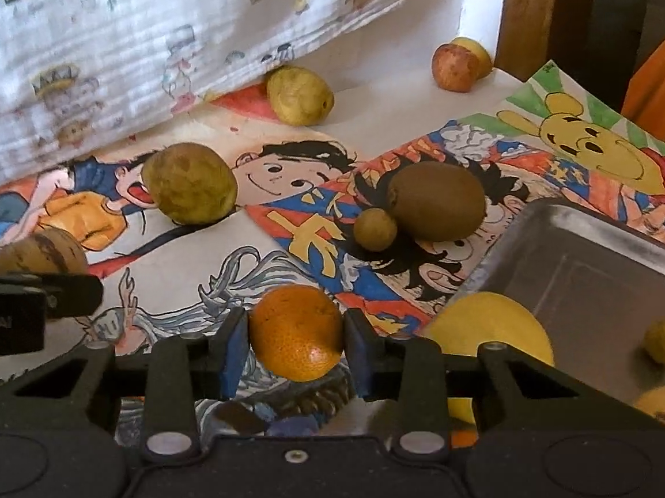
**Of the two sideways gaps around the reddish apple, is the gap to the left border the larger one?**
yes

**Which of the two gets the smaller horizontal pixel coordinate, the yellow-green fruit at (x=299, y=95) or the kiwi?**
the yellow-green fruit

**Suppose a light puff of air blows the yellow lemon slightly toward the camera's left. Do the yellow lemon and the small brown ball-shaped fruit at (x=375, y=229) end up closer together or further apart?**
closer together

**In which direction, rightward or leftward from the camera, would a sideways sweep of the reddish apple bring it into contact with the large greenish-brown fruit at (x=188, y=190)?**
leftward

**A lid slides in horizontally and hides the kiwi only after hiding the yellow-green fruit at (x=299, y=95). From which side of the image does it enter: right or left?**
left

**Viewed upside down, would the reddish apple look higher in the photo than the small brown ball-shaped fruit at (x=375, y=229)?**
no

